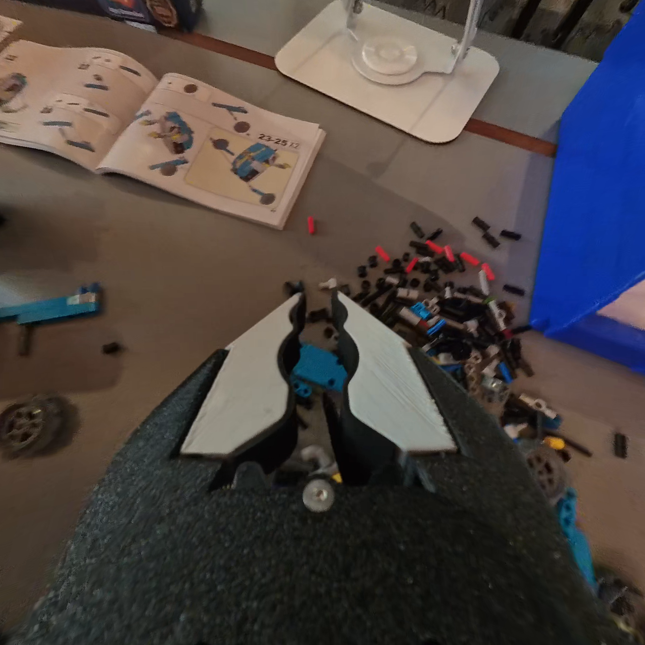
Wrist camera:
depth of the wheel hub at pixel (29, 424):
17.7cm.
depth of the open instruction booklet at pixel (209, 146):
26.0cm.
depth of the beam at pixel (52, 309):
20.5cm.
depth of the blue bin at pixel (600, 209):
18.2cm.
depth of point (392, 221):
25.0cm.
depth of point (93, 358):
20.3cm.
